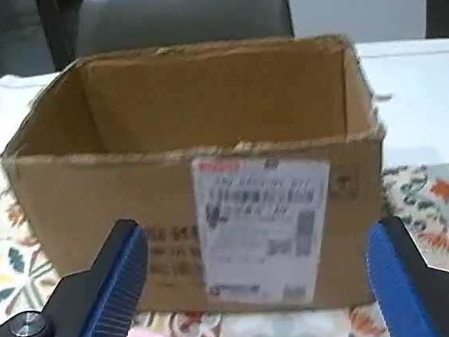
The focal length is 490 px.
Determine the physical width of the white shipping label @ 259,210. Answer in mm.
It's about 74 millimetres across.
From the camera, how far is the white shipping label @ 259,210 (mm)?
It's 272 millimetres away.
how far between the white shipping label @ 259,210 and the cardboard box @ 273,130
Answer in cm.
Estimated: 14.5 centimetres.
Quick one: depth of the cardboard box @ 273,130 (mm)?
Approximately 411 millimetres.
